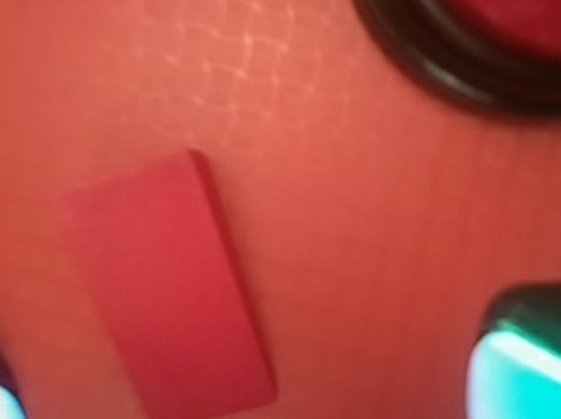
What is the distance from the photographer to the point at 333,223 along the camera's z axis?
0.476ft

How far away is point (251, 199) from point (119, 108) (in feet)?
0.127

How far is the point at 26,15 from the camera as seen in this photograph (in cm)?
14.5

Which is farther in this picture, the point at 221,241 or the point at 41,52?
the point at 41,52

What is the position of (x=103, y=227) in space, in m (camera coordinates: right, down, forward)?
(-0.035, 0.004, 0.121)

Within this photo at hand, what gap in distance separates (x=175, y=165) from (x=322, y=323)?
54mm

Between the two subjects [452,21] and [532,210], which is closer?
[452,21]

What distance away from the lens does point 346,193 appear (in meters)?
0.145

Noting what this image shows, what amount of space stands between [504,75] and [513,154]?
0.083 ft

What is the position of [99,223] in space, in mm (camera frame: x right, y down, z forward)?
(-36, 3, 121)

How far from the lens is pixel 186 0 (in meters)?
0.144

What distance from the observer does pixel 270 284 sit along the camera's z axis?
146 mm

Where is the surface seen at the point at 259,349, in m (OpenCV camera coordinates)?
(-0.005, 0.031, 0.136)

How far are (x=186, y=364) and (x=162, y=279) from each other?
22 mm

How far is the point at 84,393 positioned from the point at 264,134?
76 millimetres

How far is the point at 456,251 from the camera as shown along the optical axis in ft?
0.475

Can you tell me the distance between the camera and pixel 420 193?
5.69 inches

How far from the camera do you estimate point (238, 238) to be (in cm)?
14.6

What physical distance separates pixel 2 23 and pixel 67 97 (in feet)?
0.084

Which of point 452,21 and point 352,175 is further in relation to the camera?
point 352,175

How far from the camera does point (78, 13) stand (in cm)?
14.5
